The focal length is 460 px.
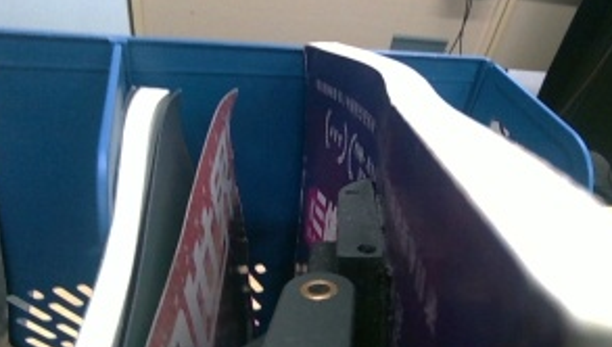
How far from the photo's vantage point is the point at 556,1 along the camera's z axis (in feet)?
5.14

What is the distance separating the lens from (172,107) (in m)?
0.17

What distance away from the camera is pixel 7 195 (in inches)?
7.86

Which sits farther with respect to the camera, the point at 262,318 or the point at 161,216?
the point at 262,318

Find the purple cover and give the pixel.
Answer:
(471, 297)

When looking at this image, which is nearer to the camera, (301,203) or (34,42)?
(34,42)

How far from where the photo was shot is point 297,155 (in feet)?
0.73

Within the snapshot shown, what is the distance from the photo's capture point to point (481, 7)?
1536mm

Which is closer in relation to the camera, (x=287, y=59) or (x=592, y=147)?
(x=287, y=59)

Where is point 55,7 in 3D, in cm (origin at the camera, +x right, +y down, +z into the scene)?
(-65.6, -43.7, 127.6)

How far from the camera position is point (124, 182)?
128 millimetres

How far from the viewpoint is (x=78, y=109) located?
18.4cm

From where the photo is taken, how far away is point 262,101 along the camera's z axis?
20.1cm

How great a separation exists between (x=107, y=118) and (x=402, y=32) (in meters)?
1.54

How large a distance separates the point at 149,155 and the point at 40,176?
3.37 inches

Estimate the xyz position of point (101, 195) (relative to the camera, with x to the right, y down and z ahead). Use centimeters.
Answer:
(-5.0, 0.5, 11.6)

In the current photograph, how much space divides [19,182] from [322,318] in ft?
0.58

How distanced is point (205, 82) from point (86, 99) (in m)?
0.04
